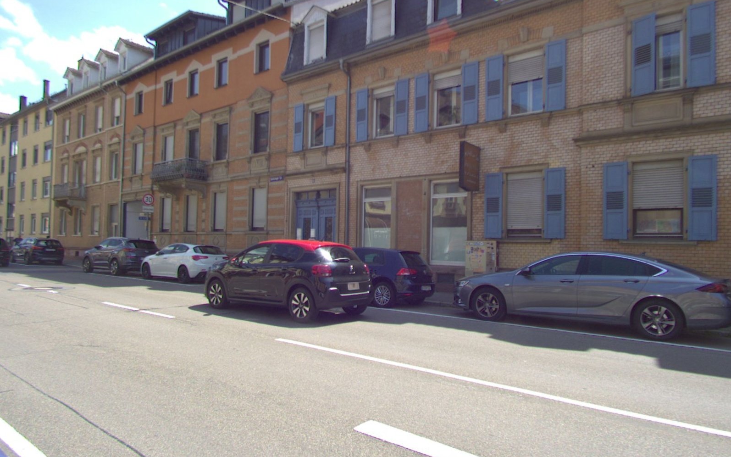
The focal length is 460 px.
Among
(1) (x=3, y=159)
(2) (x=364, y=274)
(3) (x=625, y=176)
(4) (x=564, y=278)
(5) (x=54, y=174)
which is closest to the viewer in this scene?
(2) (x=364, y=274)

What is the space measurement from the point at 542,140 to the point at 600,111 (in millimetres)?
1510

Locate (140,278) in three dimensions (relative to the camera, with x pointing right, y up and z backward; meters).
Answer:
(-9.06, -1.95, -18.14)

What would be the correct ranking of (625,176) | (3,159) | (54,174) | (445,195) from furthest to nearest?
(3,159)
(54,174)
(445,195)
(625,176)

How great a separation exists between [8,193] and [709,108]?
50.9 metres

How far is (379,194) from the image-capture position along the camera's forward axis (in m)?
15.9

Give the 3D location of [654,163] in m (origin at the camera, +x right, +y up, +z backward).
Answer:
(6.79, 1.50, -10.95)

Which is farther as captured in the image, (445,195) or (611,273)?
(445,195)

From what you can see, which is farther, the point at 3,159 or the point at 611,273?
the point at 3,159

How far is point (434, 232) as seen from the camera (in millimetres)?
14549

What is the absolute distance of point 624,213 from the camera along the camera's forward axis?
1110cm

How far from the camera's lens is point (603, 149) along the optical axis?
1150cm

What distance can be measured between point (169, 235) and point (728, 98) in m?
22.9

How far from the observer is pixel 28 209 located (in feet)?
122

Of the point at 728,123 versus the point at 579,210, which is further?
the point at 579,210

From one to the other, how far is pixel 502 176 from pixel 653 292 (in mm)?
6027

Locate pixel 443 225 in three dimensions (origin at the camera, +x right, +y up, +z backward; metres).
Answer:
(2.60, 0.08, -15.36)

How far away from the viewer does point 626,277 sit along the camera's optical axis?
7903 mm

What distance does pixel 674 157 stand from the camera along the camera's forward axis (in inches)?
422

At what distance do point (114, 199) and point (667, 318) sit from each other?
1133 inches

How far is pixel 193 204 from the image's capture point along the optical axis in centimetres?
2300

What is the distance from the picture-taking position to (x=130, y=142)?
26698mm

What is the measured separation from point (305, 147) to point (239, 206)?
4558mm
